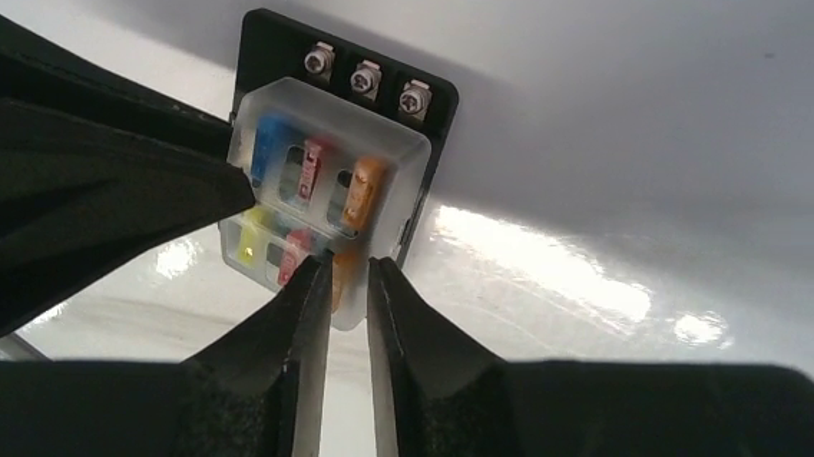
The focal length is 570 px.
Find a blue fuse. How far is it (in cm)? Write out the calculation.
Position in the image: (274, 132)
Edges: (264, 178), (276, 116)
Size in the image = √((276 - 264)² + (178 - 116)²) = 63 px
True size ≈ 1.8 cm
Depth = focal length · true size / size in the image = 570 · 1.8 / 63 = 16.3 cm
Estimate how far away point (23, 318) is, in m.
0.133
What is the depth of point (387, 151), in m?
0.142
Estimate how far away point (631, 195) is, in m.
0.139
